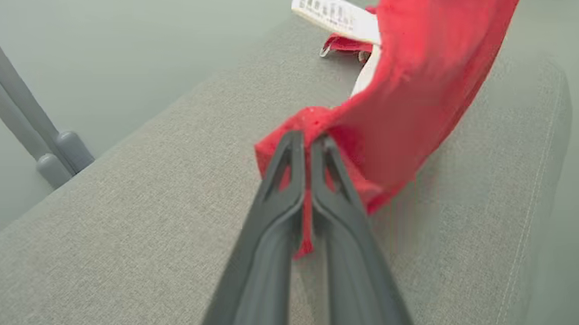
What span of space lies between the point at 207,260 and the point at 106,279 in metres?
0.097

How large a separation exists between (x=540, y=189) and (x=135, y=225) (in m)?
0.448

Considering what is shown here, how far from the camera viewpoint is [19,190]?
0.677m

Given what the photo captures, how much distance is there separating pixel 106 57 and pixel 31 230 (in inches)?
17.25

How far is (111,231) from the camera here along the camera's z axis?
0.398m

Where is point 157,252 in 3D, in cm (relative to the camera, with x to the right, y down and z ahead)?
(-12.9, 8.7, 37.6)

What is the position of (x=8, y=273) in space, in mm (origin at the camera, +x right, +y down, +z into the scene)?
(-283, 113, 384)

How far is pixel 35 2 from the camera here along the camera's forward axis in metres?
0.594

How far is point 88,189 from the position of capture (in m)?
0.447

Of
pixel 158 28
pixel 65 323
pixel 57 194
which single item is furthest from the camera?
pixel 158 28

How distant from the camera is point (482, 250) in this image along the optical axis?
365 millimetres

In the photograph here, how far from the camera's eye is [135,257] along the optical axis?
1.228ft

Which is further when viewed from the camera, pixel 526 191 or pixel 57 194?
pixel 57 194

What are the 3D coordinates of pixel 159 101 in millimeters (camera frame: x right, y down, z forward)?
(-312, -146, 895)

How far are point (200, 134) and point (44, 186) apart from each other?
0.426 m

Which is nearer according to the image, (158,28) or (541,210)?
(541,210)

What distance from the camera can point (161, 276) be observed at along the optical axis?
0.357m

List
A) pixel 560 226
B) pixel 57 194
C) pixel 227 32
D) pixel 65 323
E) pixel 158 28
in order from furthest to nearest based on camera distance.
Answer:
pixel 227 32
pixel 158 28
pixel 560 226
pixel 57 194
pixel 65 323

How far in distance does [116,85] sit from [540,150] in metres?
0.764

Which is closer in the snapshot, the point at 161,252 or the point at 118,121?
the point at 161,252

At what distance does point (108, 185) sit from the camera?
1.469 feet

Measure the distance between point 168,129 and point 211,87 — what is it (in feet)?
0.316

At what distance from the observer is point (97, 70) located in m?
0.733
